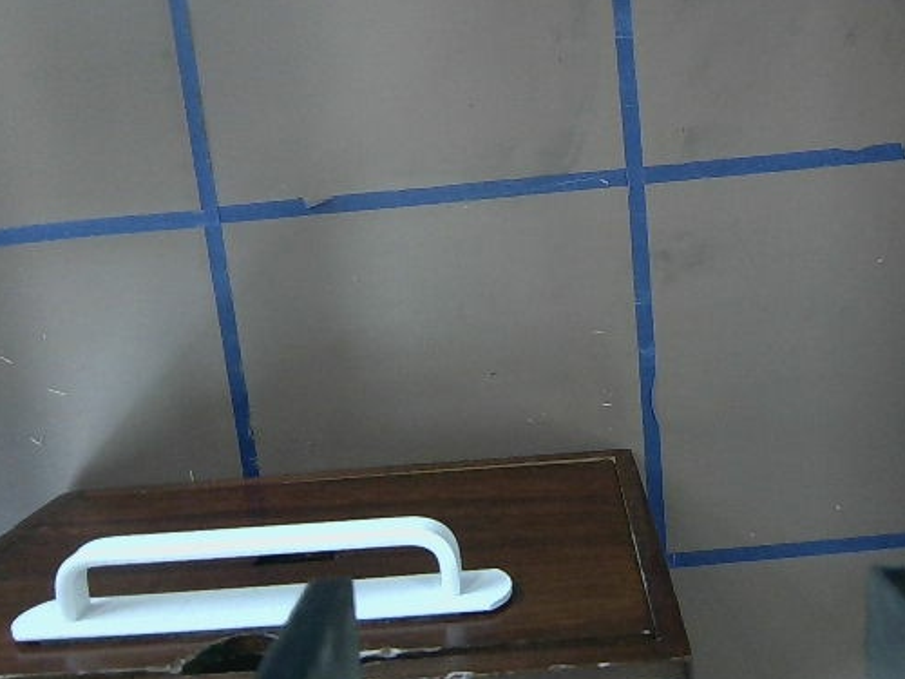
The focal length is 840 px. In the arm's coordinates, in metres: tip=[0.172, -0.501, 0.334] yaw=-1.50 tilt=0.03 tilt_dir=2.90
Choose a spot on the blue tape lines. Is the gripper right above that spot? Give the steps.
Blue tape lines: pixel (634, 172)
Where the gripper would land: (571, 309)
Offset right in the image ≈ 0.037 m
Offset up in the image ≈ 0.080 m
Image right, in the arm's axes = (cos(yaw), sin(yaw)) = (cos(-1.50), sin(-1.50)) = (0.071, -0.997)
Image up, in the arm's axes = (-sin(yaw), cos(yaw)) = (0.997, 0.071)
Move = offset right * image right + offset up * image up = 0.037 * (0.071, -0.997) + 0.080 * (0.997, 0.071) = (0.082, -0.031) m
Goal = tip + move = (0.172, -0.501) + (0.082, -0.031) = (0.254, -0.532) m
Distance to move = sqrt(0.082^2 + (-0.031)^2) = 0.088 m
Lined up (within 0.02 m)? 0.088 >= 0.02, so no
